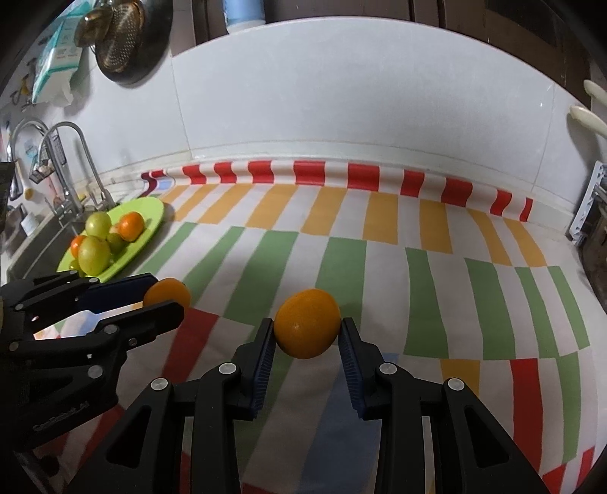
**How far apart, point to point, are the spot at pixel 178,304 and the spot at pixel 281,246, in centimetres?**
13.0

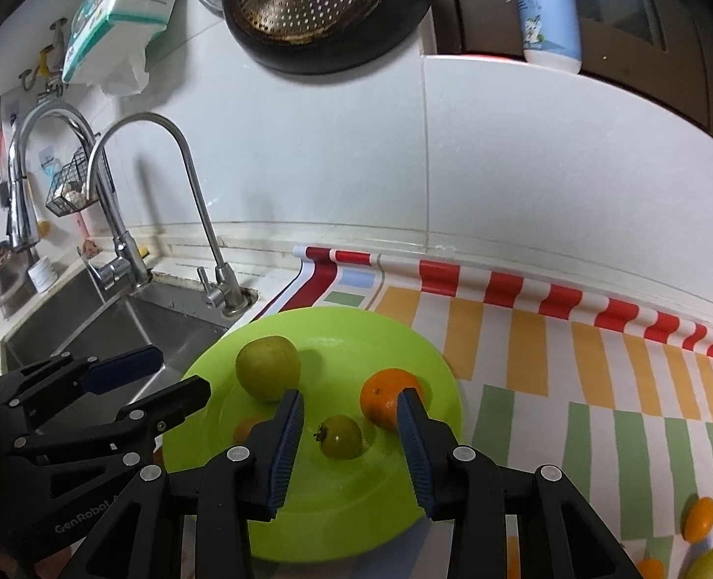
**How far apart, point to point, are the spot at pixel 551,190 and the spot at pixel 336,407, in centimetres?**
27.2

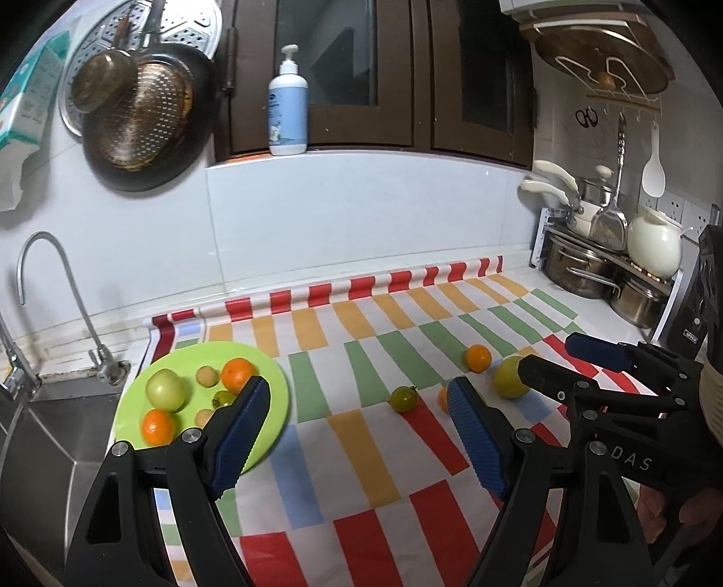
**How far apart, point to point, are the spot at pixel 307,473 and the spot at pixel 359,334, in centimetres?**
22.0

